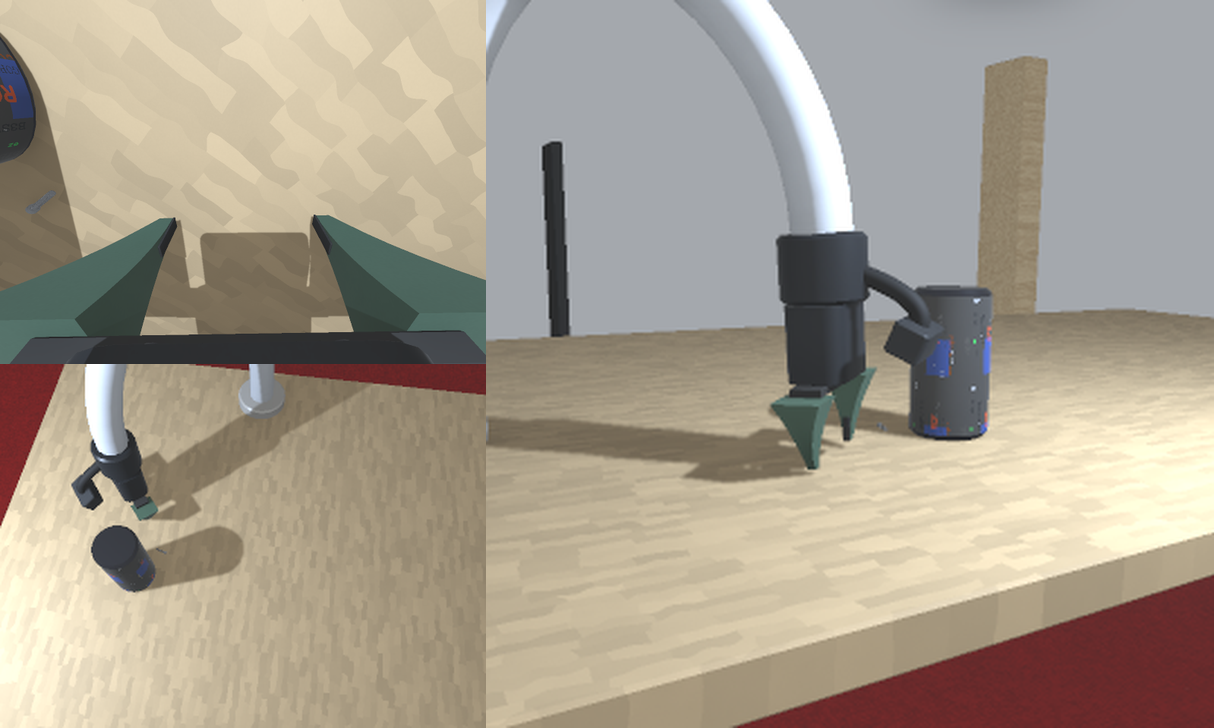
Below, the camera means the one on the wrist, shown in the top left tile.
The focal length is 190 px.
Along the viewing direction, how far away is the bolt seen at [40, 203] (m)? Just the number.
0.093

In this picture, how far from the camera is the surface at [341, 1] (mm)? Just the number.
61

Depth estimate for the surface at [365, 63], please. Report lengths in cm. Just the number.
6.7

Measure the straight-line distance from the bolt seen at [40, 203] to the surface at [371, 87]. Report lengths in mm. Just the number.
159

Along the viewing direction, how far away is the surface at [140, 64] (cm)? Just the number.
7.0

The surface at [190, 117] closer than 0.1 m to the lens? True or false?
true

